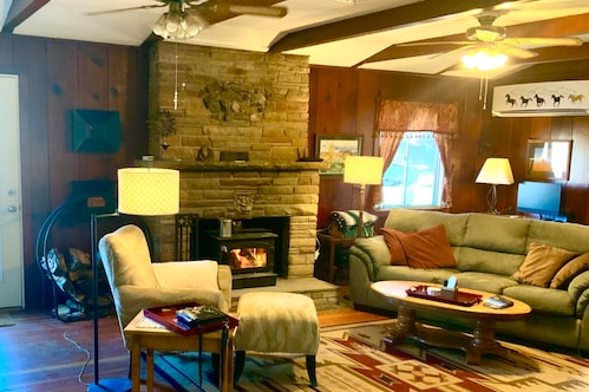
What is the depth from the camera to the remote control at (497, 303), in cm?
449.4
